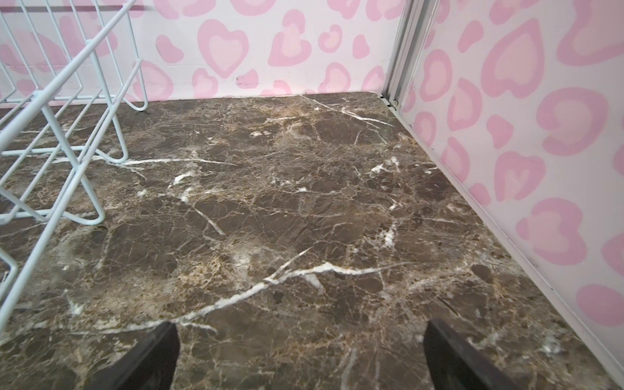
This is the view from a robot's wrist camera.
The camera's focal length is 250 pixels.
I'd like the distance from the camera to the spot at pixel column 288, row 13. Reply in plain English.
It's about 368 mm away.
Checking: how far is the spot at pixel column 239, row 170 from my camera right now? Reply in plain English.
About 278 mm from the camera.
How far back from the lens is the spot at pixel column 473, row 343? Reply in plain English.
The spot at pixel column 473, row 343 sits about 183 mm away.
What is the Euclidean distance between the spot at pixel column 239, row 170 and the spot at pixel column 324, row 84? Reply in plain English.
Around 259 mm, point to point.
I'm trying to figure out if the spot at pixel column 324, row 84 or the spot at pixel column 156, row 91 is closer to the camera. Which? Reply in plain English.
The spot at pixel column 156, row 91 sits closer.
I'd like the distance from the camera to the spot at pixel column 200, row 180. Reply in plain English.
262 mm.
